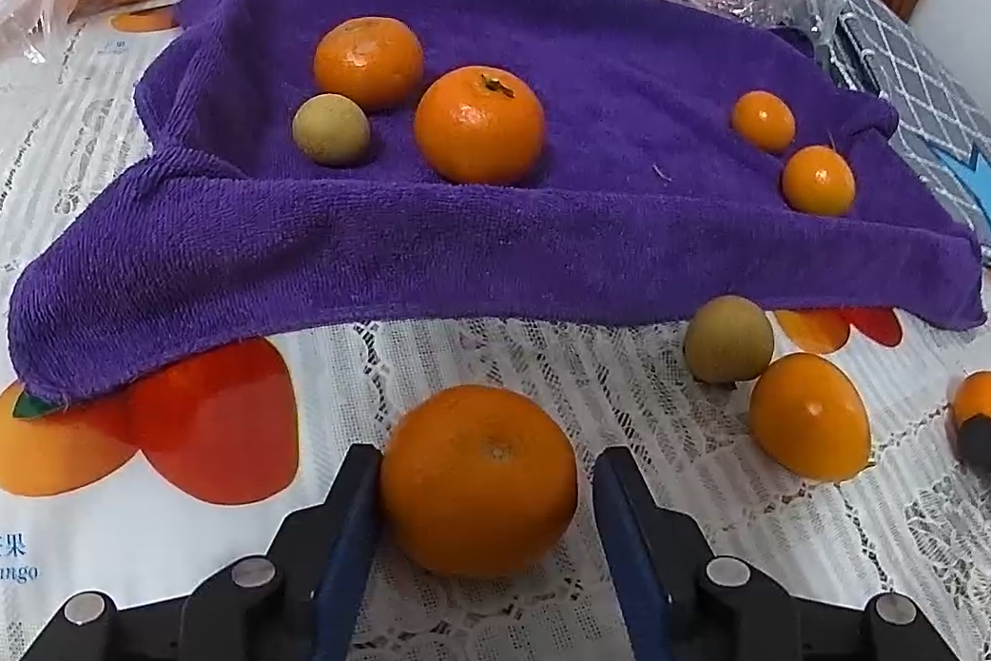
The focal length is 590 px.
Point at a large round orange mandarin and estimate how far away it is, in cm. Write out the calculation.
Position in the image: (480, 474)
Edge pixels: (380, 481), (576, 481)
Apparent size = 576 − 380 = 196 px
Physical size ≈ 3.7 cm
Distance = focal length × physical size / apparent size = 590 × 3.7 / 196 = 11.1 cm
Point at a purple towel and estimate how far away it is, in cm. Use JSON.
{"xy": [644, 216], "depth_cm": 15.4}
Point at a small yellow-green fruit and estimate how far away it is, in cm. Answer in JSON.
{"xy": [728, 340], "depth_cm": 15.4}
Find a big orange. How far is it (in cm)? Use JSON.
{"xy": [369, 62], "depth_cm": 19.4}
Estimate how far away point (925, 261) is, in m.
0.202
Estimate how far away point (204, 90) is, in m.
0.154
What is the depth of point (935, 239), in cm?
19.9
